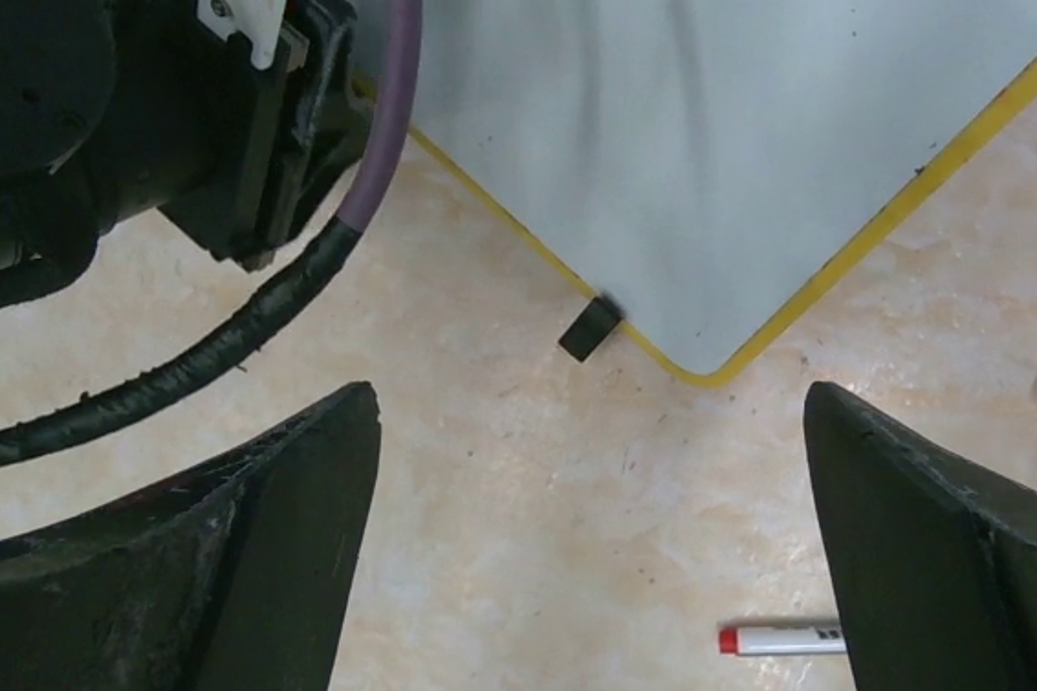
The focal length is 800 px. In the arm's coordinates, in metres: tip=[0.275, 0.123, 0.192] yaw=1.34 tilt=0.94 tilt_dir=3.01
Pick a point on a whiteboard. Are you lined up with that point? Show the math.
Whiteboard: pixel (735, 15)
Going straight down, the gripper lands at: (656, 365)
Error right in the image ≈ 0.028 m
Error up in the image ≈ 0.090 m
Image right, in the arm's axes = (cos(yaw), sin(yaw)) = (cos(1.34), sin(1.34)) = (0.229, 0.973)
Image up, in the arm's axes = (-sin(yaw), cos(yaw)) = (-0.973, 0.229)
Move = error right × image right + error up × image up = 0.028 × (0.229, 0.973) + 0.090 × (-0.973, 0.229) = (-0.081, 0.048) m
New position = tip + move = (0.275, 0.123) + (-0.081, 0.048) = (0.194, 0.171) m
Distance to move = √((-0.081)² + 0.048²) = 0.094 m
Lined up (within 0.02 m)? 0.094 ≥ 0.02, so no
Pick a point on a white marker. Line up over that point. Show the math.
White marker: pixel (746, 638)
Going straight down, the gripper lands at: (656, 365)
Error right in the image ≈ 0.035 m
Error up in the image ≈ -0.109 m
Image right, in the arm's axes = (cos(yaw), sin(yaw)) = (cos(1.34), sin(1.34)) = (0.229, 0.973)
Image up, in the arm's axes = (-sin(yaw), cos(yaw)) = (-0.973, 0.229)
Move = error right × image right + error up × image up = 0.035 × (0.229, 0.973) + (-0.109) × (-0.973, 0.229) = (0.114, 0.009) m
New position = tip + move = (0.275, 0.123) + (0.114, 0.009) = (0.389, 0.132) m
Distance to move = √(0.114² + 0.009²) = 0.114 m
Lined up to begin with (within 0.02 m)? 0.114 ≥ 0.02, so no
